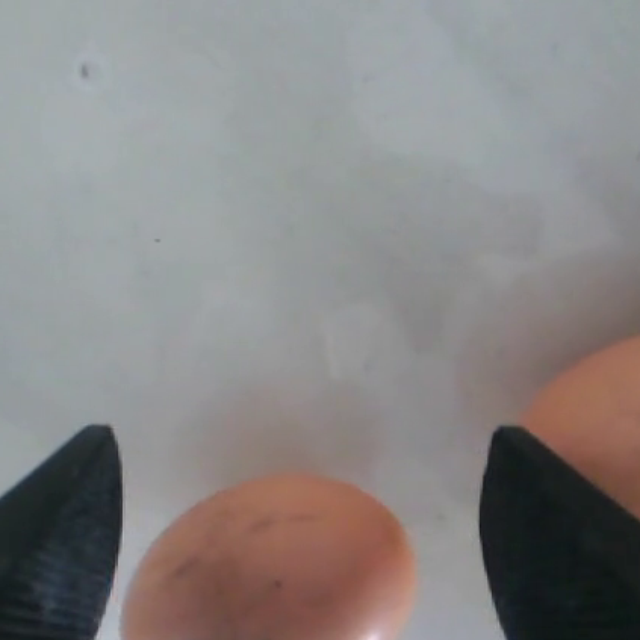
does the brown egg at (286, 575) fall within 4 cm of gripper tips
Yep.
